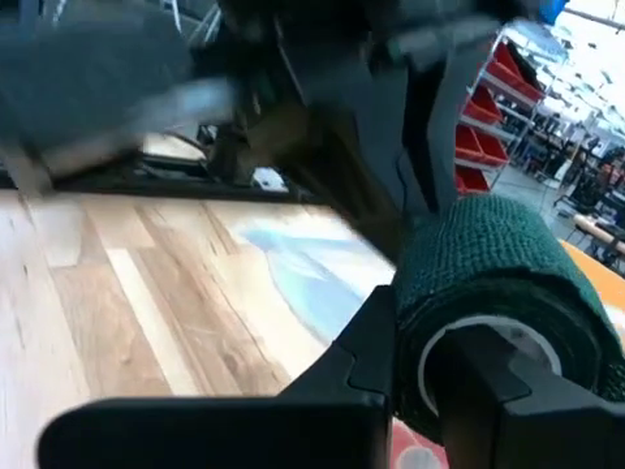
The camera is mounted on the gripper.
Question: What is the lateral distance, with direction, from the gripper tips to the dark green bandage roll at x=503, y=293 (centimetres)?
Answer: Right: 1.6 cm

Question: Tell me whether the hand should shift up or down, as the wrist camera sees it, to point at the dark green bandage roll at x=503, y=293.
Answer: Up

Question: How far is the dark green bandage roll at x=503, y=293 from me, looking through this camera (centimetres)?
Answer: 8.5 cm

